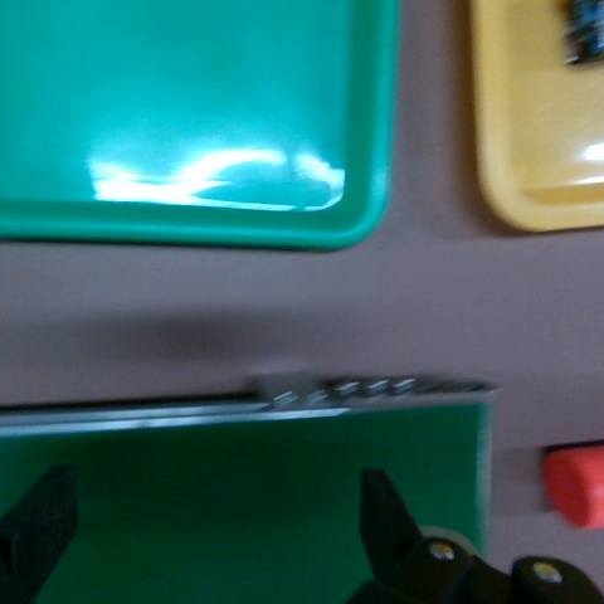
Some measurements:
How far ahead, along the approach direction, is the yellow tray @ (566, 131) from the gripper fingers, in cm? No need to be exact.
Roughly 15 cm ahead of the tips.
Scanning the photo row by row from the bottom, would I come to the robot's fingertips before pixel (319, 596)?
No.
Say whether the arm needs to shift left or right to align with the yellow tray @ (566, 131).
It's right for the yellow tray @ (566, 131).
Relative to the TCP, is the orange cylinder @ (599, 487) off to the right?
Yes.
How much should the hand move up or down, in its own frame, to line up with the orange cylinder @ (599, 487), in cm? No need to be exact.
It's 7 cm down.
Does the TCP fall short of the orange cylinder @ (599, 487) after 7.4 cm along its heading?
Yes.
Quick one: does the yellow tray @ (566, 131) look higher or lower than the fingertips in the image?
The yellow tray @ (566, 131) is higher in the image.
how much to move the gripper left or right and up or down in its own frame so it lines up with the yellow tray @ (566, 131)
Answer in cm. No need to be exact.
It's 20 cm right and 15 cm up.
